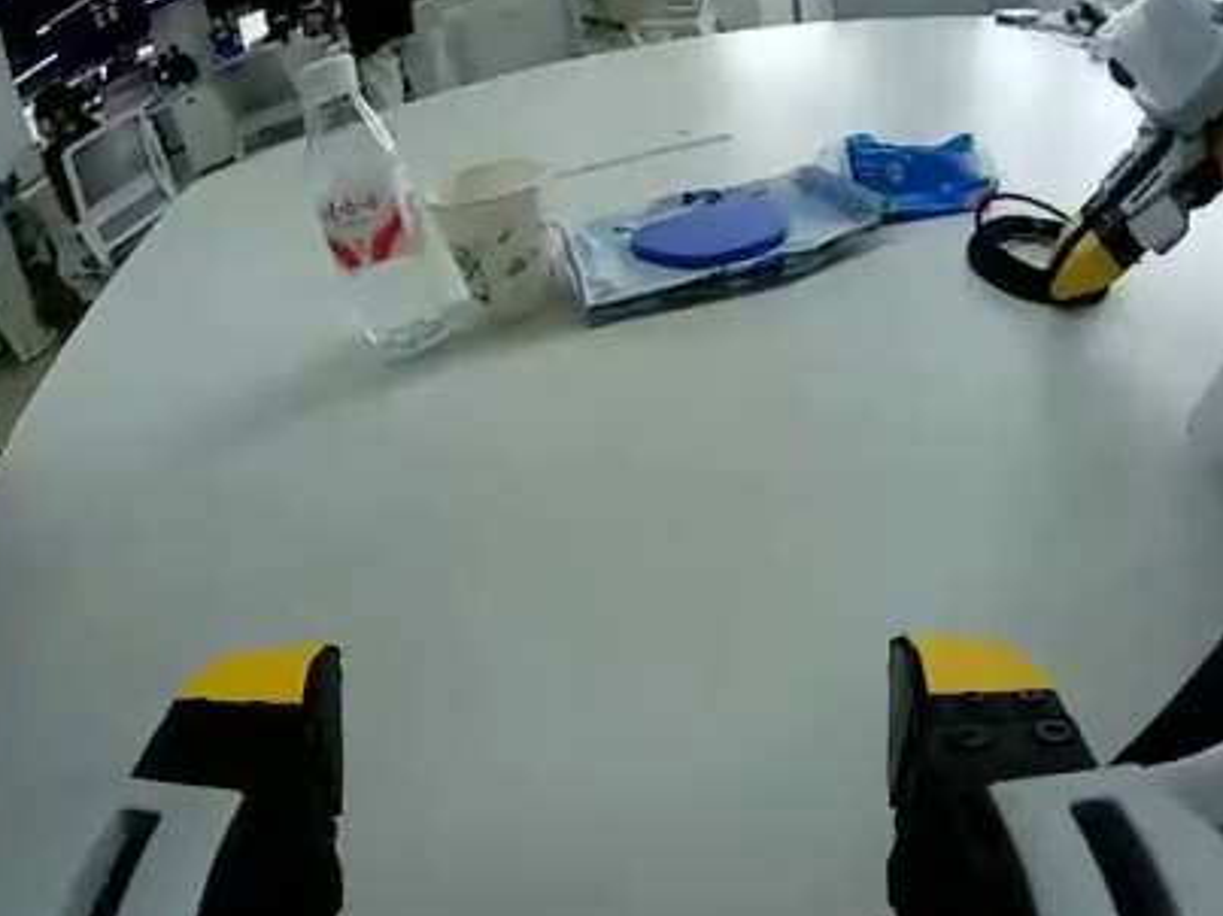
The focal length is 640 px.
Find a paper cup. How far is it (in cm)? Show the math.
Position in the image: (490, 219)
Edge pixels: (447, 243), (547, 236)
Apparent span = √((547 − 447)² + (243 − 236)²) = 100 px
Physical span ≈ 5.7 cm
Distance = focal length × physical span / apparent span = 640 × 5.7 / 100 = 36.5 cm
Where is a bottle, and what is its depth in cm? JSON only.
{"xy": [368, 207], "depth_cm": 31.4}
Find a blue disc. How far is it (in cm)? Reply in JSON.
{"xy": [732, 229], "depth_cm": 40.9}
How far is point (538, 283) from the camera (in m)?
0.38
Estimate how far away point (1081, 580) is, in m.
0.18
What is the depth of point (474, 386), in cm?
33.8
